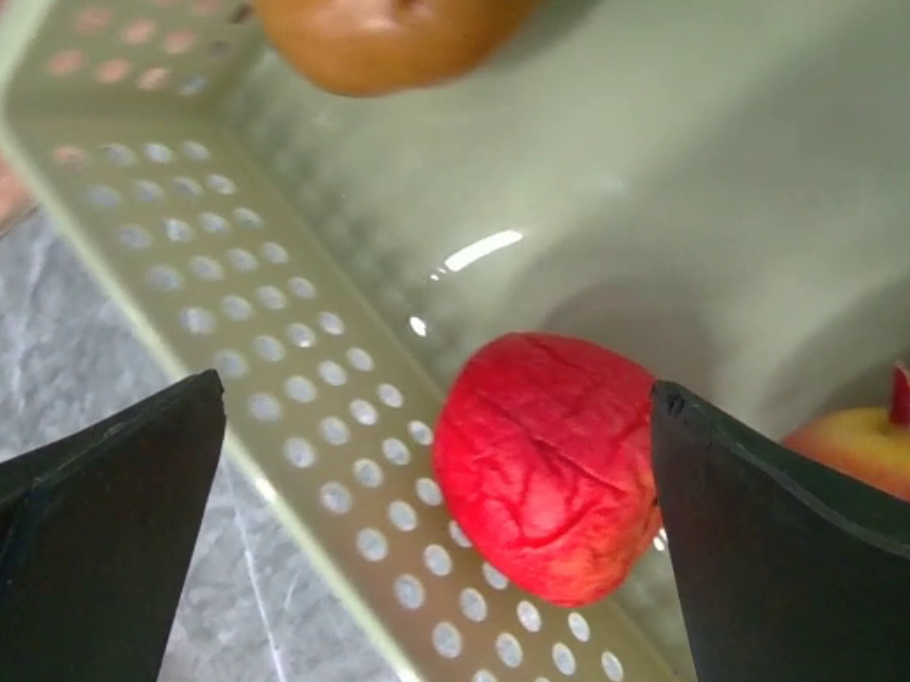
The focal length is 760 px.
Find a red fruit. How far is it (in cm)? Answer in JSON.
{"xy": [542, 426], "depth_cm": 17.9}
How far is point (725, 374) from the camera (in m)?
0.22
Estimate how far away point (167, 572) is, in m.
0.12
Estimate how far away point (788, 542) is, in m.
0.09
